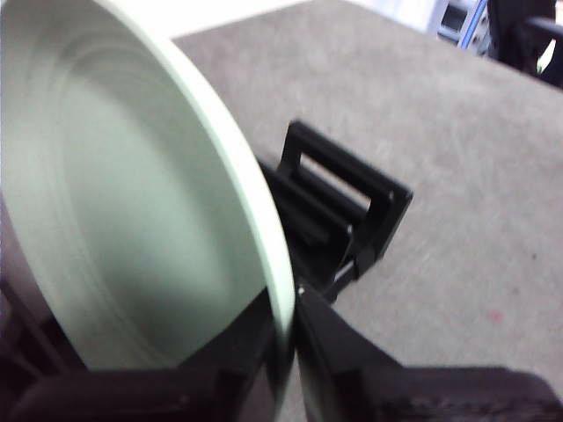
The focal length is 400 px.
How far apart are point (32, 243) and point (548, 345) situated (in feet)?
1.152

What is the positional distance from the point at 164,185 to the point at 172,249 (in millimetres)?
26

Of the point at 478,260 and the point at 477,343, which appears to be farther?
the point at 478,260

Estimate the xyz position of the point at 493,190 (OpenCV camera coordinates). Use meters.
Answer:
(0.219, -0.023, 0.429)

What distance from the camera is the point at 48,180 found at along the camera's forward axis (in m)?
0.188

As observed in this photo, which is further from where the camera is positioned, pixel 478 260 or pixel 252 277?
pixel 478 260

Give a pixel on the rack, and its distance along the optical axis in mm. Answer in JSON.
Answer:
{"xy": [353, 202], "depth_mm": 324}

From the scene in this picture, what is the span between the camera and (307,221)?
0.994 feet

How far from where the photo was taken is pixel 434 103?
1.775 feet

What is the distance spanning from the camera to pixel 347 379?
0.064 meters

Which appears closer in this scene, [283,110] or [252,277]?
[252,277]

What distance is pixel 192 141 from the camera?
131 mm

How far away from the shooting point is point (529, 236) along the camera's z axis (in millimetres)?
387

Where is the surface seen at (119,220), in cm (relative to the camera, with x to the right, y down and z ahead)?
(-7.4, 0.4, 17.4)

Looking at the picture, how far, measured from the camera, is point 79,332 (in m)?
0.197

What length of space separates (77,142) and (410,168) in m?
0.349

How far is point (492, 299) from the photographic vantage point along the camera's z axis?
1.080 feet

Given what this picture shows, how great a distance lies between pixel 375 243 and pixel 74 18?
0.824ft
